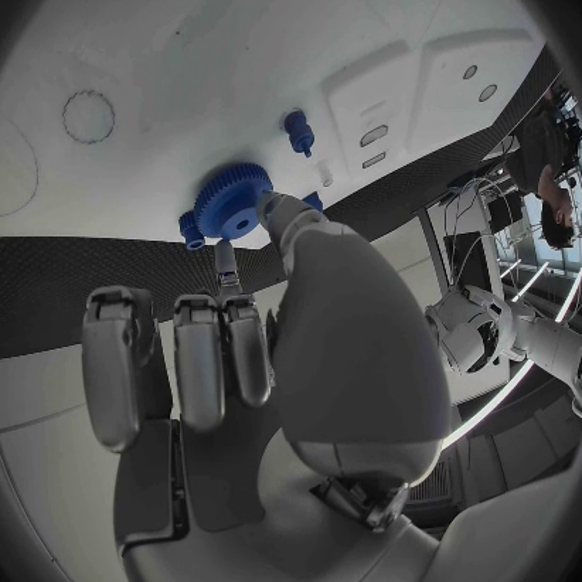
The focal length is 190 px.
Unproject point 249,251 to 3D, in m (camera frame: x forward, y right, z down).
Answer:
(0.313, -0.069, -0.053)

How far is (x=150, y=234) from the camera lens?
0.137 m

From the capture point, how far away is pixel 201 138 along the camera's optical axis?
3.24 inches

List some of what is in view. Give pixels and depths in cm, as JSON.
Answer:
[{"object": "gear", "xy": [234, 201], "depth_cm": 12.3}]

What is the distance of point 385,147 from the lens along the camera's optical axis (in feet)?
0.477

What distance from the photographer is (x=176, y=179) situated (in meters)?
0.098

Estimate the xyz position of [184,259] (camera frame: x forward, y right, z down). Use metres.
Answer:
(0.234, -0.144, -0.033)

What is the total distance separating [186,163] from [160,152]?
1.8 cm

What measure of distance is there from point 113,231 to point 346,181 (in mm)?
230

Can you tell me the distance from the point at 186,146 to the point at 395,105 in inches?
5.43

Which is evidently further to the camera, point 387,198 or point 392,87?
point 387,198

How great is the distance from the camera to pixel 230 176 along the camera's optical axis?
112 mm

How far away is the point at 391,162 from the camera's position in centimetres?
17.9

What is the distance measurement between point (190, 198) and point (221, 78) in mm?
81

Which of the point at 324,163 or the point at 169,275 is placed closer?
the point at 324,163

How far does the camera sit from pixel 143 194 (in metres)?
0.094

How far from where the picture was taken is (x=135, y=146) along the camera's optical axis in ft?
0.207

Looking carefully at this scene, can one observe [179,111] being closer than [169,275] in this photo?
Yes
